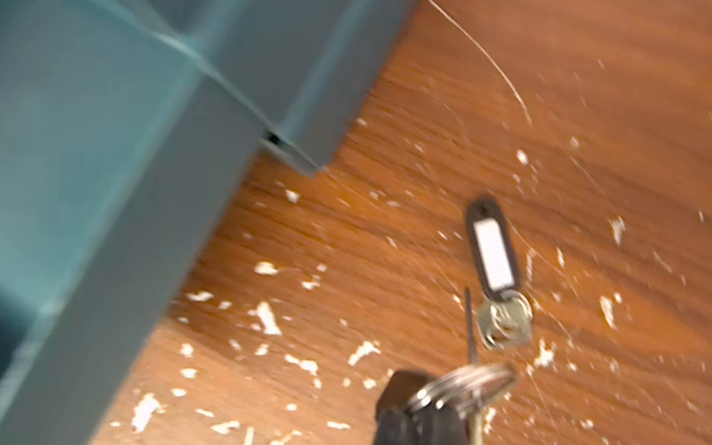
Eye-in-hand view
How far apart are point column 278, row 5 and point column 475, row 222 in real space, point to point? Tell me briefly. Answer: Approximately 154 mm.
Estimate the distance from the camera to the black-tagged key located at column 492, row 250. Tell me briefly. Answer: 251 mm.
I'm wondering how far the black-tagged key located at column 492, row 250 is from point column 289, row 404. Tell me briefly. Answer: I get 121 mm.
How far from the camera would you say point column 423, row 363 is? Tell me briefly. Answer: About 262 mm from the camera.
